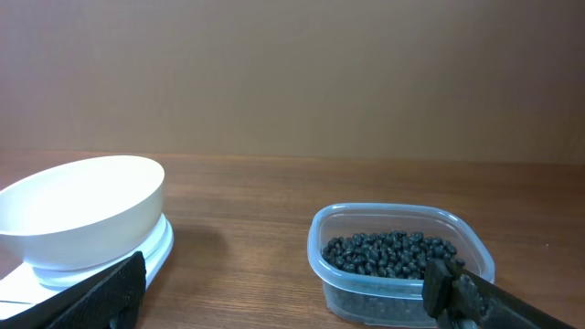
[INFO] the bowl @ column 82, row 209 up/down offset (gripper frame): down 5.5 inches
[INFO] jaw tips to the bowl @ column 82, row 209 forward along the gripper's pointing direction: 9.7 inches
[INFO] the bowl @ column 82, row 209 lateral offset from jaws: left 10.5 inches
